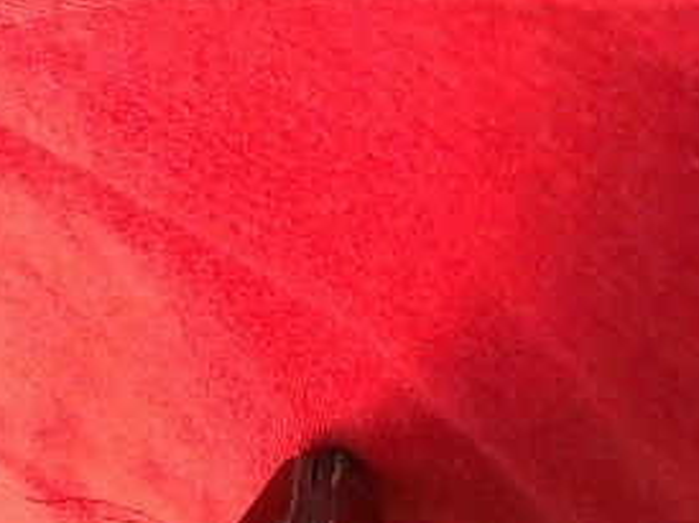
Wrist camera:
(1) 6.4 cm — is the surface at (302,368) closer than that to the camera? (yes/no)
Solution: no
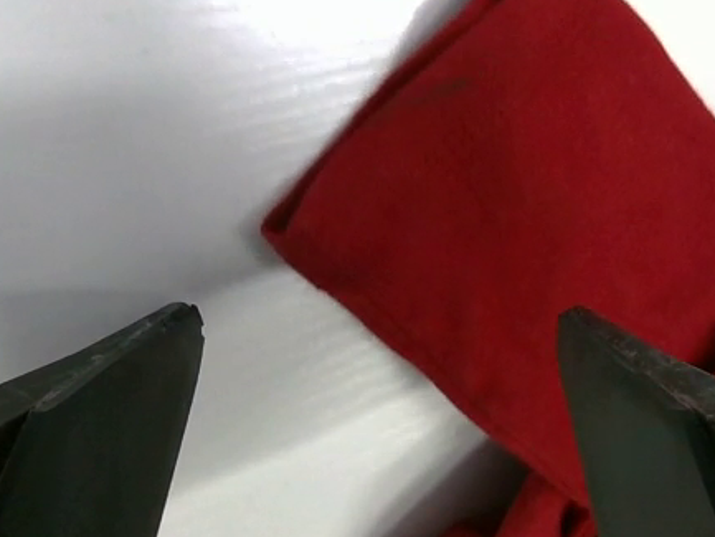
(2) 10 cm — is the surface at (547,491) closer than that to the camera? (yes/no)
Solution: no
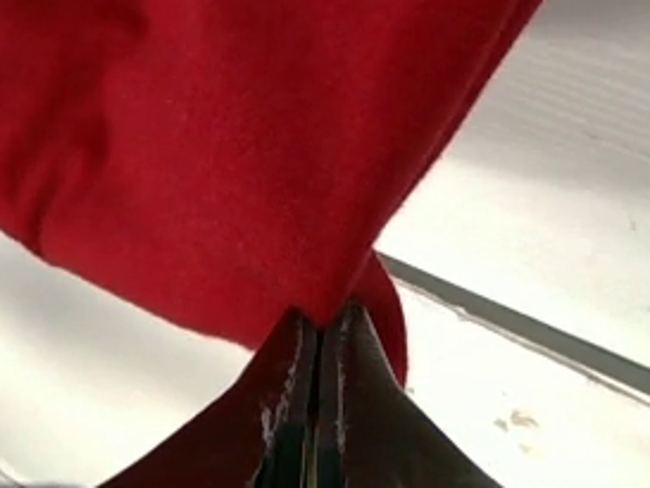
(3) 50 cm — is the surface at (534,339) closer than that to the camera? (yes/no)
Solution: yes
